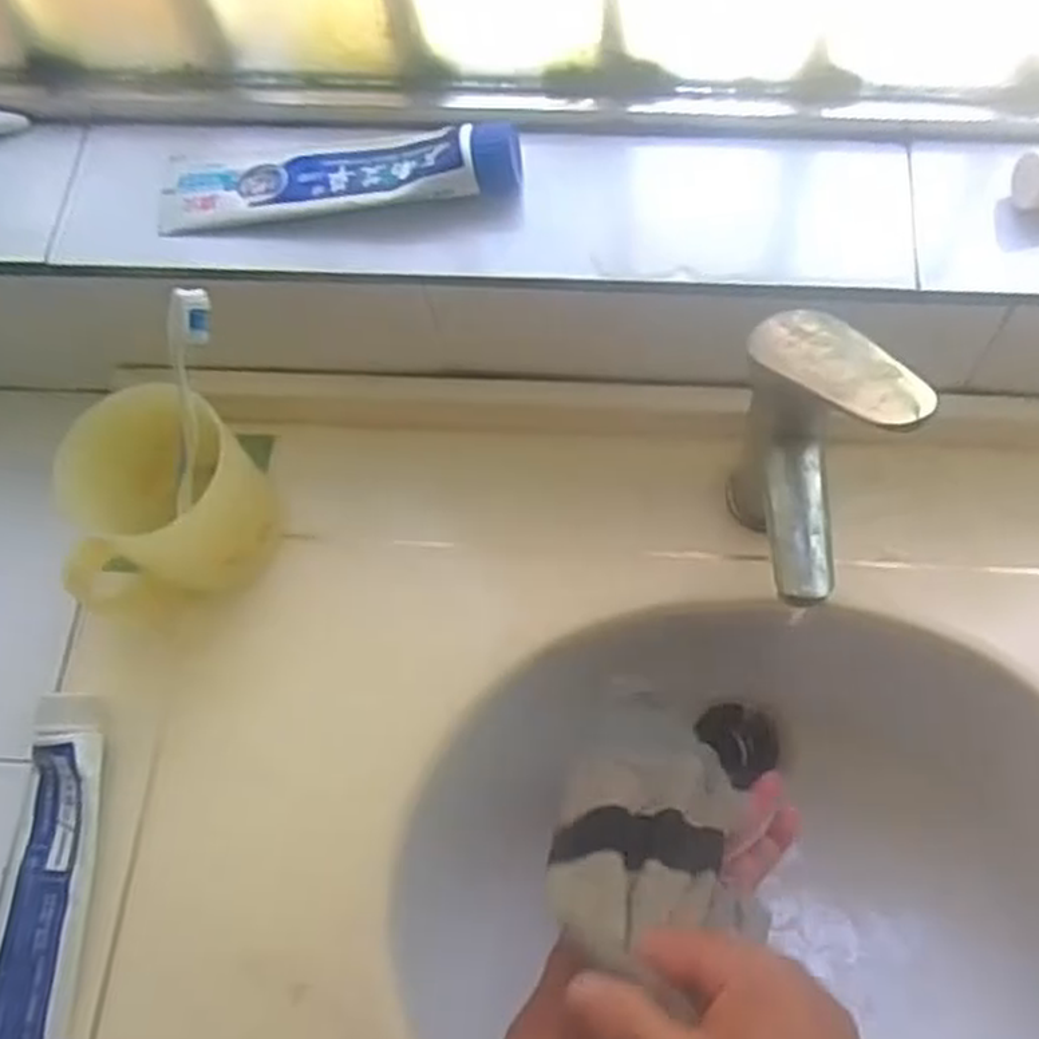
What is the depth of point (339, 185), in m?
0.504
